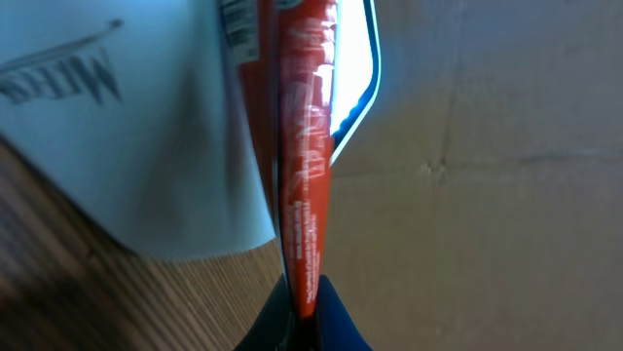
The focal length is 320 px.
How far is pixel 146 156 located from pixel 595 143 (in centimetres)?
26.2

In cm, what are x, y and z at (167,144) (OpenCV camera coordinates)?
(-3.8, -0.8, 8.6)

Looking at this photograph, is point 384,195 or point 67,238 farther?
point 384,195

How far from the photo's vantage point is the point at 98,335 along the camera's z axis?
0.350 ft

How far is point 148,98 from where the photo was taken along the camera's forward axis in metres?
0.077

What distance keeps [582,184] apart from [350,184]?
0.165 meters

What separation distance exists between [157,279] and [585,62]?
25.7cm

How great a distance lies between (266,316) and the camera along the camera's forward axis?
0.217ft

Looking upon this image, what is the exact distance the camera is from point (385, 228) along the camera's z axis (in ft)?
0.935

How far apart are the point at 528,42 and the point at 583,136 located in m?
0.076

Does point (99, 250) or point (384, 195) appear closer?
point (99, 250)

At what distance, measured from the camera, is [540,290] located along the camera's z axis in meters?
0.279

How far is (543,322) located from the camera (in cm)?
29.8

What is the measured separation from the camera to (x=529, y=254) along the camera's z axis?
0.263m

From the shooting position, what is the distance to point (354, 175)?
0.864 feet

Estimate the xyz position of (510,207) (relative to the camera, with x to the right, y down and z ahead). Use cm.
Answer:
(15.7, 2.6, 24.5)

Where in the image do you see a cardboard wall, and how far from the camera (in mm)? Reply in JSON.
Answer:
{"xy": [487, 195], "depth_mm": 244}

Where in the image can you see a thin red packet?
[304,195]

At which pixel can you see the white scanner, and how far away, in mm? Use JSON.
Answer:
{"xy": [146, 127], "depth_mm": 82}

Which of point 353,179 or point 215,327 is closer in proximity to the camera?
point 215,327
